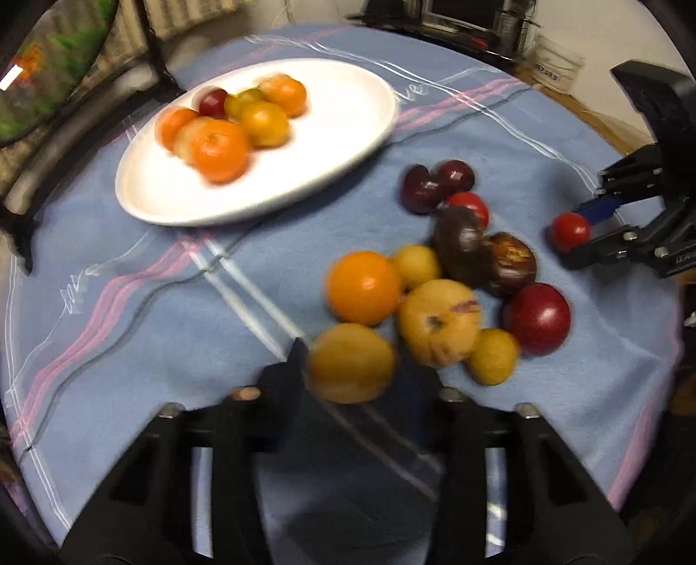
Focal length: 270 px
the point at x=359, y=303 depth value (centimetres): 11.3
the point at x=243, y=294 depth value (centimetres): 13.9
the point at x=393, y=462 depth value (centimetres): 10.1
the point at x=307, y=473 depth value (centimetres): 9.9
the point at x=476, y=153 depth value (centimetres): 19.3
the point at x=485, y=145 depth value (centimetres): 20.0
